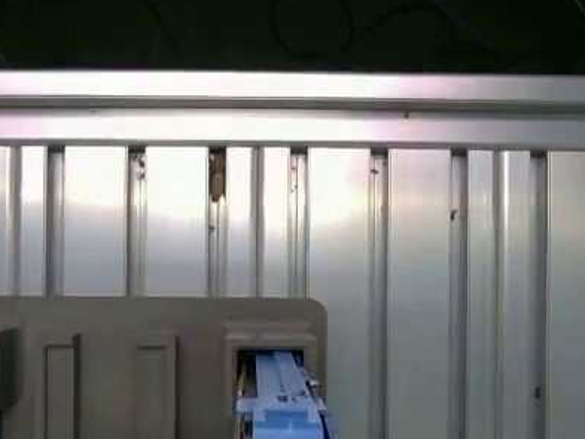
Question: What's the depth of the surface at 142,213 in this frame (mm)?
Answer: 291 mm

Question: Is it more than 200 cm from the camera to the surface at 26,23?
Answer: nope

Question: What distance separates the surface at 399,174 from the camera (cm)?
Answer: 30.0 cm

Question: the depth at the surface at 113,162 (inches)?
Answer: 11.4 in

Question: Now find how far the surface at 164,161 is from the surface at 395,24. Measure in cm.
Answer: 97.3 cm

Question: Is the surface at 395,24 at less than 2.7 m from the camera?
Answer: yep

